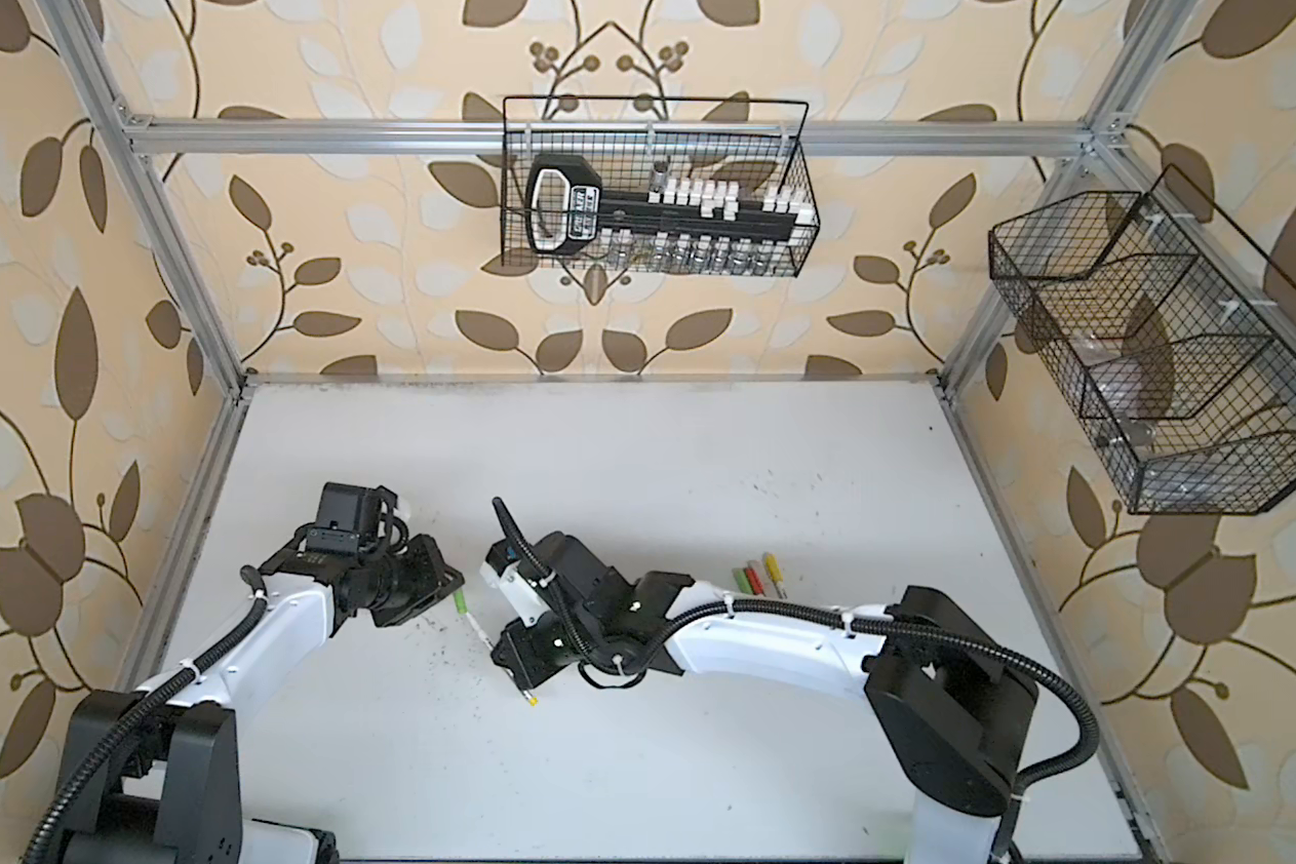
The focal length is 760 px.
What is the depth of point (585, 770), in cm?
84.7
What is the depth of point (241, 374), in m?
1.283
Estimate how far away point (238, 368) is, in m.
1.277
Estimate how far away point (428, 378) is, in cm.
127.6
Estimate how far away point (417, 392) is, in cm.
123.7
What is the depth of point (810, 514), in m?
1.069
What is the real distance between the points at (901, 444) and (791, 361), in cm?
21.7
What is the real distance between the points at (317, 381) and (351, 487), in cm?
60.5
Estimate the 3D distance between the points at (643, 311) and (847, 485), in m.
0.400
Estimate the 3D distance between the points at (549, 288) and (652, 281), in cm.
15.6
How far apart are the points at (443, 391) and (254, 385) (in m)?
0.325
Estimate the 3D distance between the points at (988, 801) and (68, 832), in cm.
55.4
